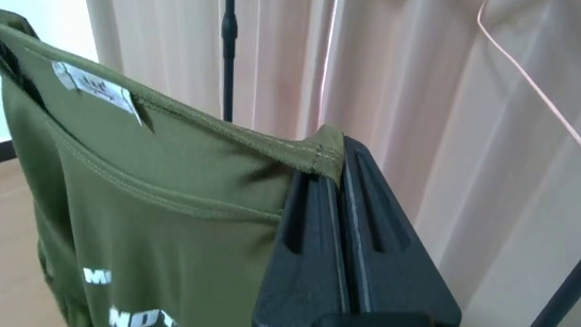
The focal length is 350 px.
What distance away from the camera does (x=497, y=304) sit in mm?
716

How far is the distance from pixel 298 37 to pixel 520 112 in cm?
44.9

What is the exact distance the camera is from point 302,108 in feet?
2.748

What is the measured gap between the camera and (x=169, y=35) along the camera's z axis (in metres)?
1.027

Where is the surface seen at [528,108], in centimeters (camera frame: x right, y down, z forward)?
(39.2, -9.0, 54.3)

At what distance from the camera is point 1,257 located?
119.5cm

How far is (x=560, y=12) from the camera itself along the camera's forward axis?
47.2 cm

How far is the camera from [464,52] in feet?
1.819

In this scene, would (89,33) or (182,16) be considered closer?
(182,16)

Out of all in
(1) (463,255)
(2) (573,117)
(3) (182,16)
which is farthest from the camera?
(3) (182,16)

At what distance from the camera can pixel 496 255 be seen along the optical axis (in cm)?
67.6

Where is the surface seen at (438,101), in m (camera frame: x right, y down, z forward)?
(0.272, -0.114, 0.619)

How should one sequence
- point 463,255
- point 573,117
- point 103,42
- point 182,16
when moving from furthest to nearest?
point 103,42, point 182,16, point 463,255, point 573,117

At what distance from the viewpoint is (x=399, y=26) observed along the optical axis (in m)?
0.626

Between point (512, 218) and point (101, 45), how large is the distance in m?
1.464

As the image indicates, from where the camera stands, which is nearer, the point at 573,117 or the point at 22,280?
the point at 573,117

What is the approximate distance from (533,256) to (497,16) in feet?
1.462

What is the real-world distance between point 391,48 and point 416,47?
0.051 meters

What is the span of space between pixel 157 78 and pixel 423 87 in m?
0.904

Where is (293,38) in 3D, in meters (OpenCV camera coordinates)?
(0.009, -0.268, 0.744)

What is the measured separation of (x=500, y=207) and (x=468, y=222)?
0.076 meters

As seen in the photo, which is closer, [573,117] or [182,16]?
[573,117]

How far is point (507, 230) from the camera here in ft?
2.115
